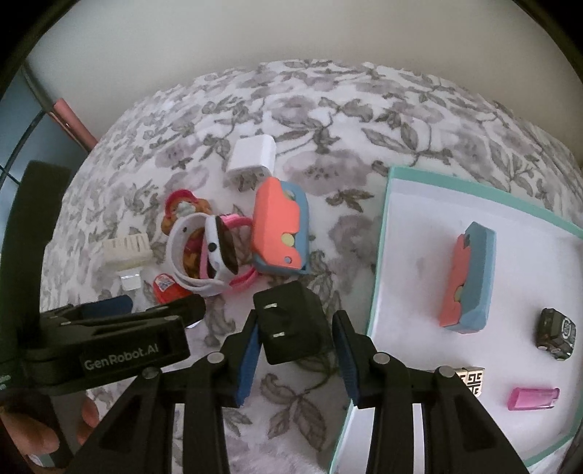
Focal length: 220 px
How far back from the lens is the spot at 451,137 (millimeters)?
174mm
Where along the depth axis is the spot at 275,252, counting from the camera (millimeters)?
141mm
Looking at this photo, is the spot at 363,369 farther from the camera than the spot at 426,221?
no
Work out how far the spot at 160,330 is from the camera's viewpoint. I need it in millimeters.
78mm
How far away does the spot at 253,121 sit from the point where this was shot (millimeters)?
240mm
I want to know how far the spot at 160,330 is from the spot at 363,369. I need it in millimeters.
82mm
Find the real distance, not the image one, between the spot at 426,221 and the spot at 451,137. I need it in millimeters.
124mm
